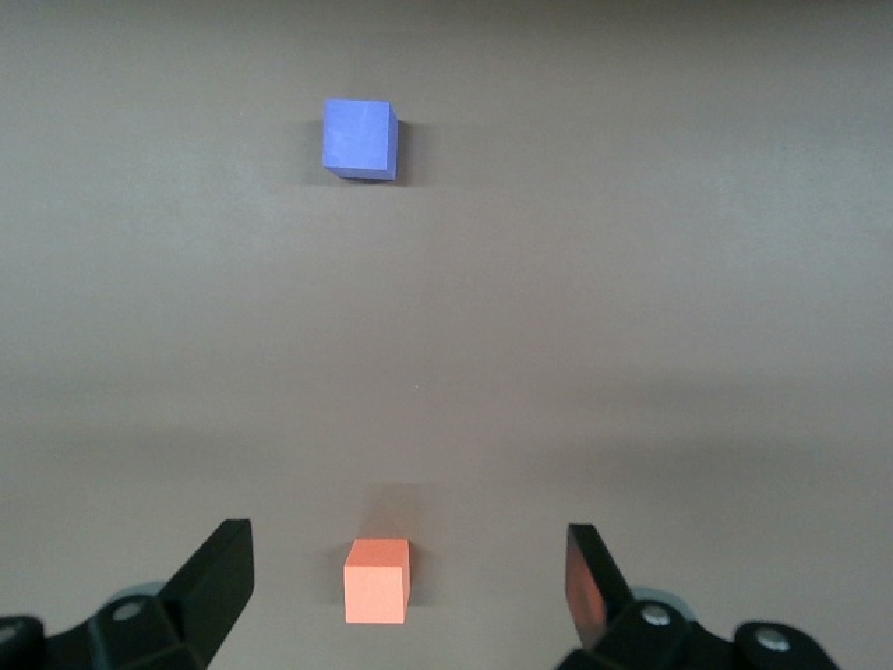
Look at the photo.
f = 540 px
The left-right offset of the orange block at (377,566) with respect to the end effector is 6.0 centimetres to the left.
The left-right offset of the blue block at (357,126) with respect to the end effector is 6.9 centimetres to the left.
The orange block at (377,566) sits 54.9 centimetres from the camera.
